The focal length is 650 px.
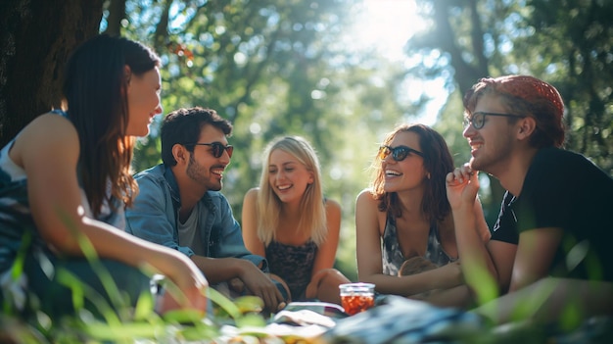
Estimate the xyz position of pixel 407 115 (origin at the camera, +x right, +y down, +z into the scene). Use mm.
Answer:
(2624, -1471, 16938)

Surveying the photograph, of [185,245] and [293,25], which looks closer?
[185,245]

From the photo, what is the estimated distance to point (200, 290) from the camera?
2648 mm

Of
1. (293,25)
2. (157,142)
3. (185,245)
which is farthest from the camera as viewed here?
(293,25)

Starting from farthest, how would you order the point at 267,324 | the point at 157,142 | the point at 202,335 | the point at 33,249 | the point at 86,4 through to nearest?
1. the point at 157,142
2. the point at 86,4
3. the point at 267,324
4. the point at 33,249
5. the point at 202,335

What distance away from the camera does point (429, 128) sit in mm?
5219

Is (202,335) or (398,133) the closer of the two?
(202,335)

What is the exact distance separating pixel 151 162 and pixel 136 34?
202 cm

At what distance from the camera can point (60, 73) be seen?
4.30m

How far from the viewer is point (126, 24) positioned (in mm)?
7602

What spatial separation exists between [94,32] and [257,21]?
44.0 feet

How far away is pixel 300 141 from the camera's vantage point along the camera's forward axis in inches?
246

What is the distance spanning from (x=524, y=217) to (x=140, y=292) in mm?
2034

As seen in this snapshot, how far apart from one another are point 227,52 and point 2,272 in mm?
14234

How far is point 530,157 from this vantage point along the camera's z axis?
159 inches

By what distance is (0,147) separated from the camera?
4.06 meters

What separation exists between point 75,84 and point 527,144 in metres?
2.65

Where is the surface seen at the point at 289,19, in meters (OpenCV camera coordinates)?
(-0.50, -4.43, 18.97)

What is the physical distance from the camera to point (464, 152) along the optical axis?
483 inches

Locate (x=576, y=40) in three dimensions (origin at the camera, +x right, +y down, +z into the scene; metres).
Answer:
(3.98, -1.94, 9.65)

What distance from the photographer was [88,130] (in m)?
2.89

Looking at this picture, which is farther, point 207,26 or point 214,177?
point 207,26

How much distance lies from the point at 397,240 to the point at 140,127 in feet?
8.59
